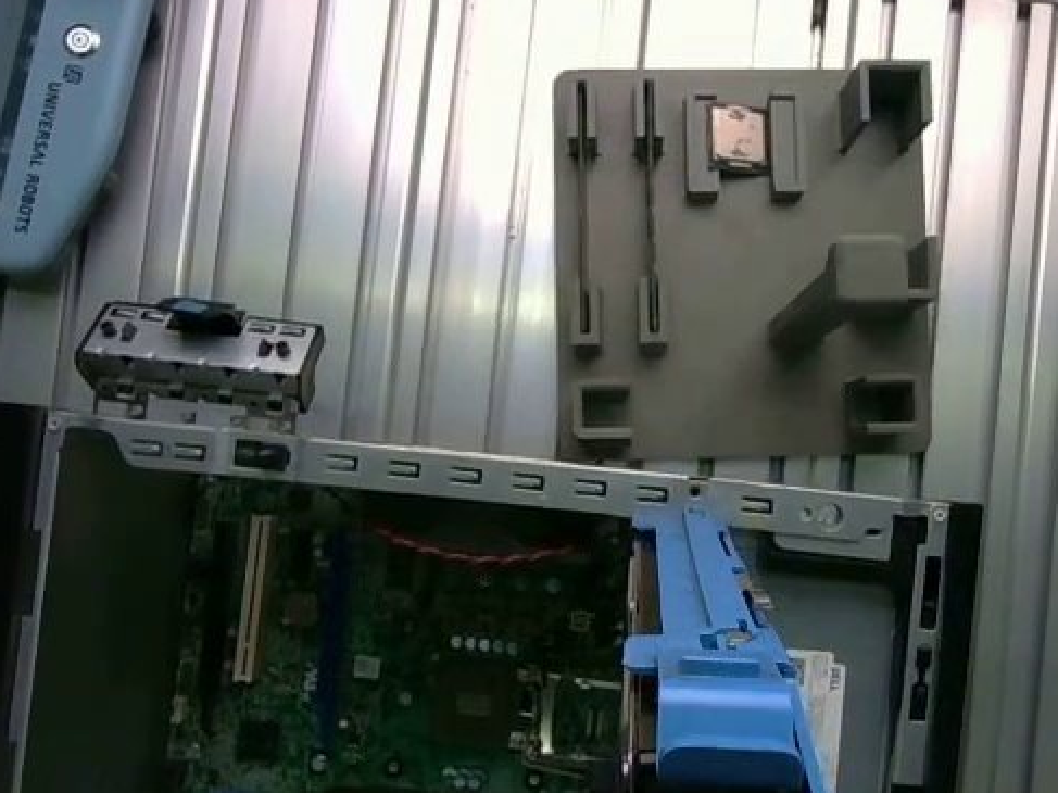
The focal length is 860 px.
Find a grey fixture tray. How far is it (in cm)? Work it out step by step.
Location: (746, 255)
Opposite edges: (744, 70), (749, 455)
Size in pixels = sqrt((749 - 744)^2 + (455 - 70)^2) = 385 px
Physical size ≈ 21.7 cm
Depth = focal length * physical size / size in pixels = 860 * 21.7 / 385 = 48.5 cm
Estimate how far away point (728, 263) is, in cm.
47.6
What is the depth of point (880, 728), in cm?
32.1
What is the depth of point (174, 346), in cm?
34.0
